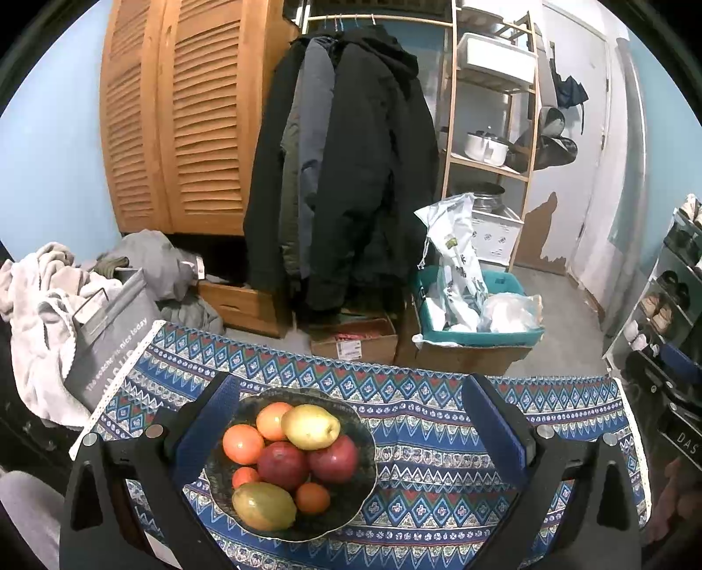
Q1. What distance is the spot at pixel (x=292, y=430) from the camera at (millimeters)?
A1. Depth: 299 millimeters.

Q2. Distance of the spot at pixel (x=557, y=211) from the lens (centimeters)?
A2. Around 134.3 centimeters.

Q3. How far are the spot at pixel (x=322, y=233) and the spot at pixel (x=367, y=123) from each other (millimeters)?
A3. Roughly 272 millimeters in a straight line.

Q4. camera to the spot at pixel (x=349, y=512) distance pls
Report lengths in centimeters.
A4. It's about 27.2 centimeters away.

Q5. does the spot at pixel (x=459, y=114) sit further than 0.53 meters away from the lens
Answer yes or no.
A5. yes

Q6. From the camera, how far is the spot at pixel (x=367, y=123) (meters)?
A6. 0.502 meters.

